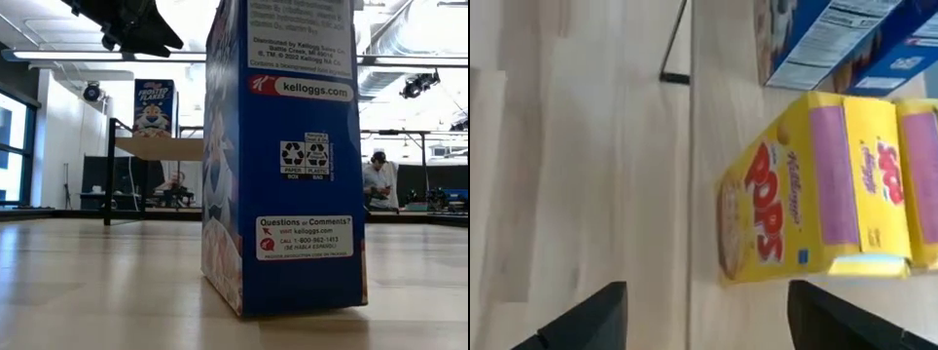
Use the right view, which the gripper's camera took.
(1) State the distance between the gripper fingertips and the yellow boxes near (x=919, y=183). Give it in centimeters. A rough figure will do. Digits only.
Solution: 11
